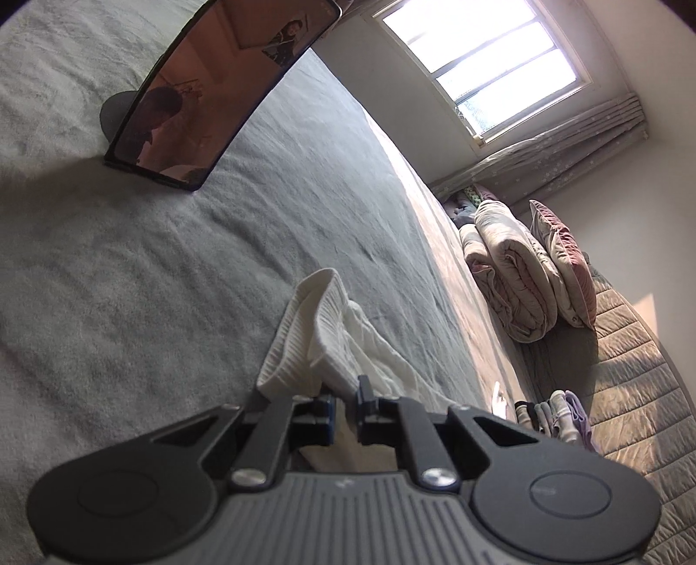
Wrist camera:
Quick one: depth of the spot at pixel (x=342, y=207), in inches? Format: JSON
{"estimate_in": 16.2}

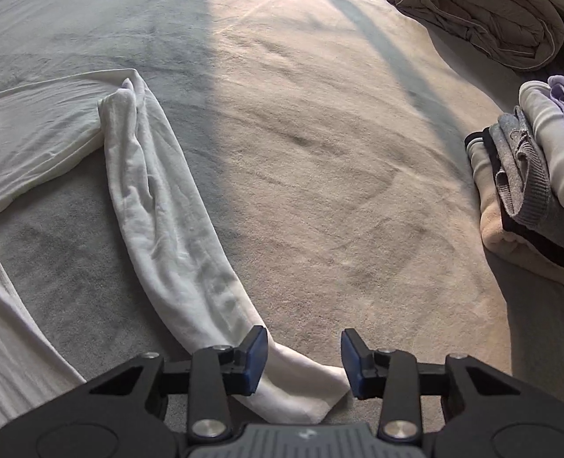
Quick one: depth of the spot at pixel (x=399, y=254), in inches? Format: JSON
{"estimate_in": 10.0}

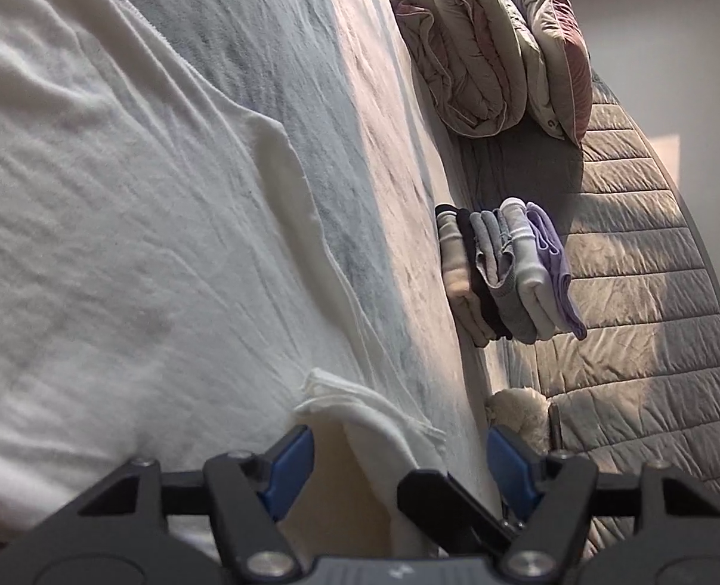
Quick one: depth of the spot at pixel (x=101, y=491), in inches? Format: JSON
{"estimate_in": 3.0}

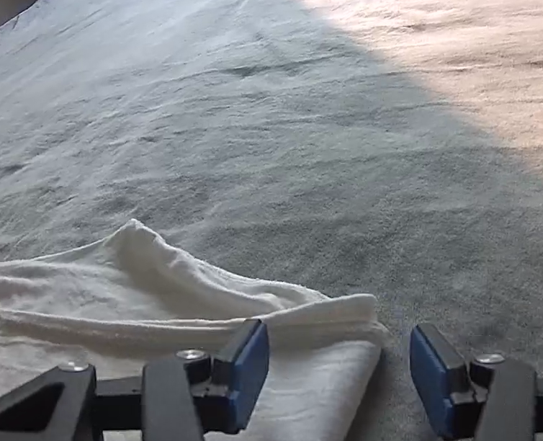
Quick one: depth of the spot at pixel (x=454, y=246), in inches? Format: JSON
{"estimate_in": 8.3}

